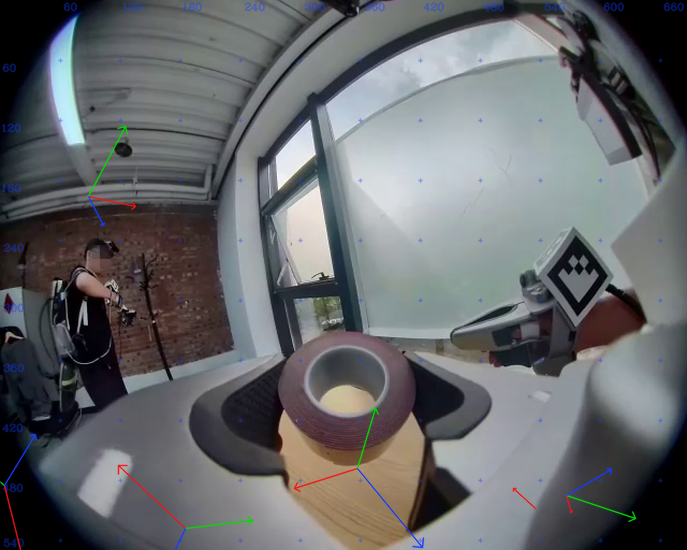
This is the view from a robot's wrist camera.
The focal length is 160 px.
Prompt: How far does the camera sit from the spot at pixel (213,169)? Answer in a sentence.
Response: Relative to the camera, the spot at pixel (213,169) sits at a depth of 1.61 m.

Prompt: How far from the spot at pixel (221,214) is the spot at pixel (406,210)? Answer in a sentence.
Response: As the crow flies, the spot at pixel (406,210) to the spot at pixel (221,214) is 2.17 m.

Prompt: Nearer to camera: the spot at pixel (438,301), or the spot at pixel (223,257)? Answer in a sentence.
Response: Between the spot at pixel (438,301) and the spot at pixel (223,257), the one that comes first in depth is the spot at pixel (438,301).

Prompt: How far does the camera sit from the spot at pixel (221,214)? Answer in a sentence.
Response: Looking through the camera, the spot at pixel (221,214) is about 1.73 m away.

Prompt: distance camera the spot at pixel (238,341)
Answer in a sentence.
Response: The distance from the camera to the spot at pixel (238,341) comes out to 1.71 m.

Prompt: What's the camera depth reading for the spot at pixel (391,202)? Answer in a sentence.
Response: Looking through the camera, the spot at pixel (391,202) is about 0.75 m away.

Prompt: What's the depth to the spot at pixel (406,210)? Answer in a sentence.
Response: From where the picture was taken, the spot at pixel (406,210) is about 0.71 m away.

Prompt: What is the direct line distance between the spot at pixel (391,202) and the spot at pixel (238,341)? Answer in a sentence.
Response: A string stretched from the spot at pixel (391,202) to the spot at pixel (238,341) would measure 2.14 m.

